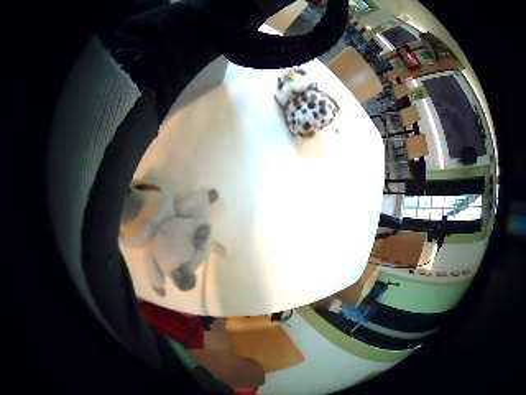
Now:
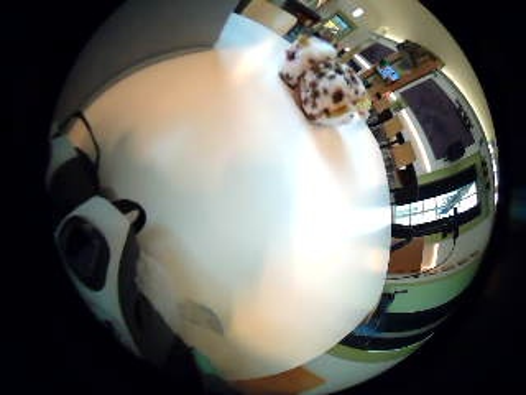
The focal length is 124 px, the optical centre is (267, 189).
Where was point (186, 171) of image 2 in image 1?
[217, 180]
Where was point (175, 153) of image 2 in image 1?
[210, 171]
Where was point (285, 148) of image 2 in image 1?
[269, 162]
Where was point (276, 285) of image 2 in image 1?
[257, 236]
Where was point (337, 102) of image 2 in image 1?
[307, 129]
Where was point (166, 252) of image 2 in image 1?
[208, 214]
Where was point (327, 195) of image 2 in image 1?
[298, 190]
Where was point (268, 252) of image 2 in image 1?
[253, 218]
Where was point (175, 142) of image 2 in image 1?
[210, 165]
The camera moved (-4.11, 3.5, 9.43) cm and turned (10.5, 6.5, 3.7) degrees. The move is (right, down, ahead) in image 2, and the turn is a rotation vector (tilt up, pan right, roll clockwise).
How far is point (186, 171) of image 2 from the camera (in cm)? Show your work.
Same point in image 1: (217, 180)
Lens distortion: too large to triangulate
Estimated depth ≈ 7.2 cm
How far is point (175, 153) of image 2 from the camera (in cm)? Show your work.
Same point in image 1: (210, 171)
Lens distortion: too large to triangulate
Estimated depth ≈ 6.9 cm
